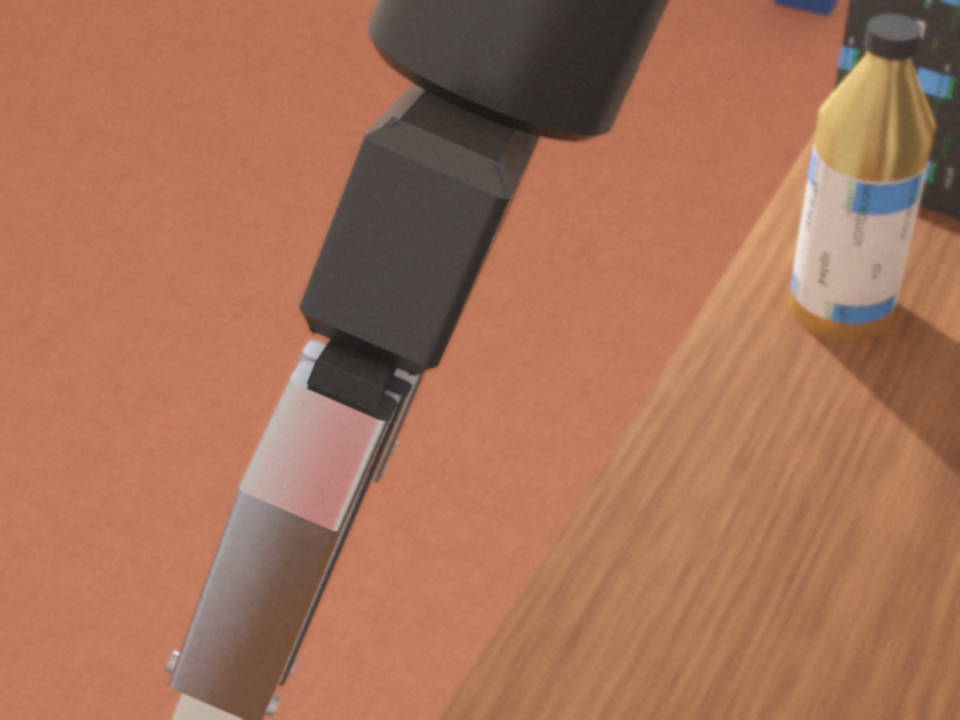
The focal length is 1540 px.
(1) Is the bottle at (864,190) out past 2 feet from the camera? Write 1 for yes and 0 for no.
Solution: 1
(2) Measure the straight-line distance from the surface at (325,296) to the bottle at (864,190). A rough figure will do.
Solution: 2 feet.
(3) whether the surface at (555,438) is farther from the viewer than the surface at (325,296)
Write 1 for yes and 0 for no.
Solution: 1
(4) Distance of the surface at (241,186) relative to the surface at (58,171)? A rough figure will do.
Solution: 1 foot.
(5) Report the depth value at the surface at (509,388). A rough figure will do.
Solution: 7 feet.
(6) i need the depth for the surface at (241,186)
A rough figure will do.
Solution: 8 feet.
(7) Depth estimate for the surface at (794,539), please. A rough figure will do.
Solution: 3 feet.
